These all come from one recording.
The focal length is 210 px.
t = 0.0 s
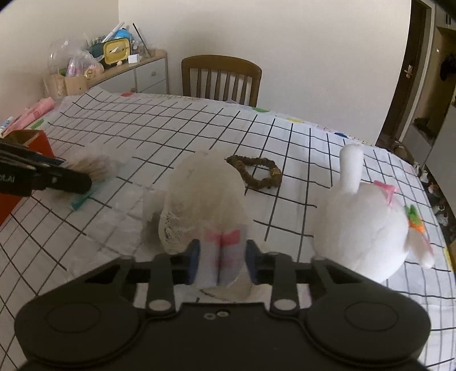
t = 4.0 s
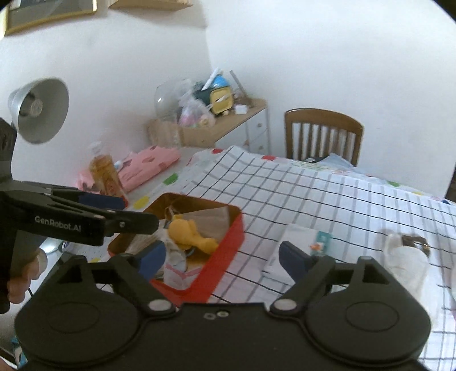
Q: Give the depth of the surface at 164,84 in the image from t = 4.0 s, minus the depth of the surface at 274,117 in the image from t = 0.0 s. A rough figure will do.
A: 39 centimetres
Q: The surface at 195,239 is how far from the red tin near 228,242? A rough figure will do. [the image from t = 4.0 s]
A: 6 centimetres
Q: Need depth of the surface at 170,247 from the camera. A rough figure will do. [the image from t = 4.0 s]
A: 34 centimetres
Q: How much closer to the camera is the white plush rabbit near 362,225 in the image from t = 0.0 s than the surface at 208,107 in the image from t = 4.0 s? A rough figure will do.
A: 82 centimetres
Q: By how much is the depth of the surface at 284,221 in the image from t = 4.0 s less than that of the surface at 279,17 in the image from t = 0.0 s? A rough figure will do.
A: 31 centimetres
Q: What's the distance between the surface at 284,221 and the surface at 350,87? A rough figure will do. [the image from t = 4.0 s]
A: 94 centimetres
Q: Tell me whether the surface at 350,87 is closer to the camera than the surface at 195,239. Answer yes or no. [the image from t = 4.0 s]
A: no
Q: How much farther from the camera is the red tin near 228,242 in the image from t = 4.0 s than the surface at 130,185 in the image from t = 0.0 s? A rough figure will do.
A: 6 centimetres
